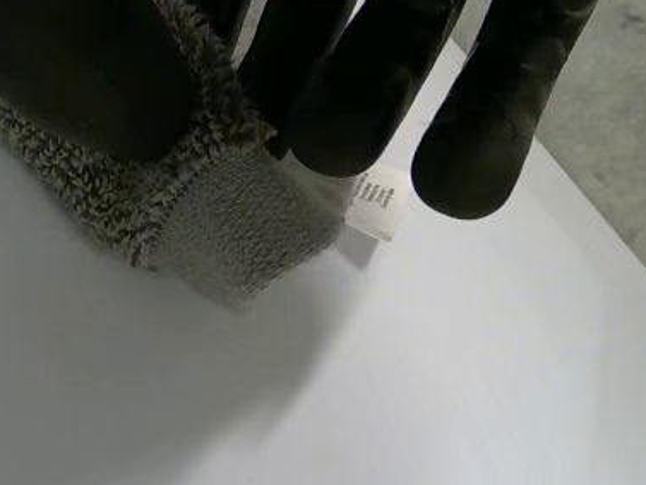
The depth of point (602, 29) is 53 cm.
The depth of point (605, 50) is 54 cm.
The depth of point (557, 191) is 50 cm.
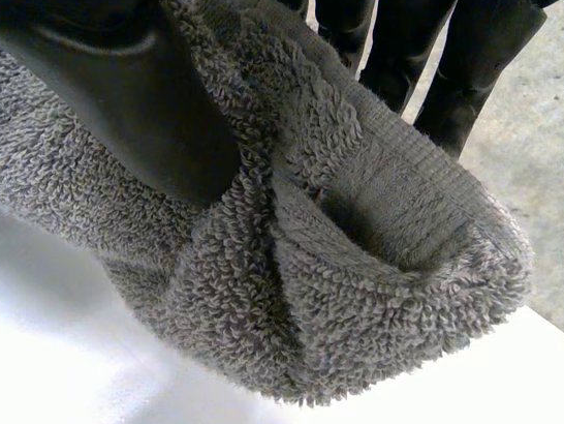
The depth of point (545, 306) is 60 cm.
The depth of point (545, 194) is 57 cm.
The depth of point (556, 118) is 55 cm.
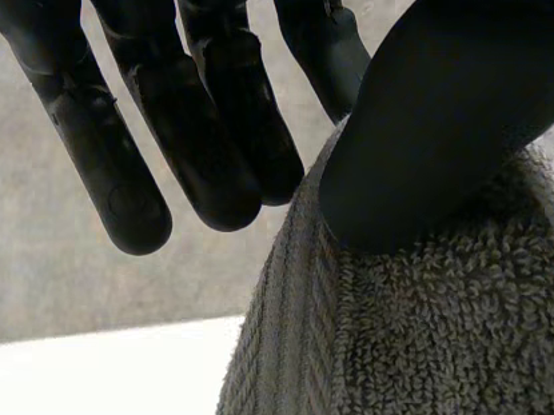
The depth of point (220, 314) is 71 cm.
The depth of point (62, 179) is 65 cm.
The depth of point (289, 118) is 69 cm.
